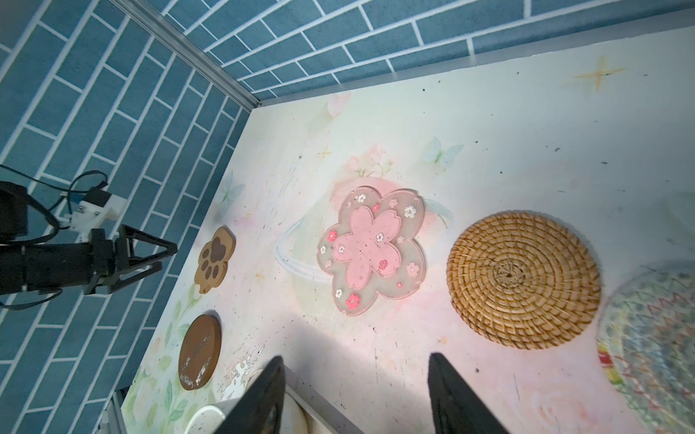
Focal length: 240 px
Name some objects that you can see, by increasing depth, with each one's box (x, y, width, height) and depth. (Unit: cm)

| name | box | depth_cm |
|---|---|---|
| colorful round woven placemat | [447, 212, 154, 137] | 20.6 |
| pink flower coaster | [317, 186, 108, 130] | 30.0 |
| brown round wooden coaster | [178, 315, 44, 75] | 41.3 |
| brown paw print coaster | [194, 226, 42, 68] | 49.7 |

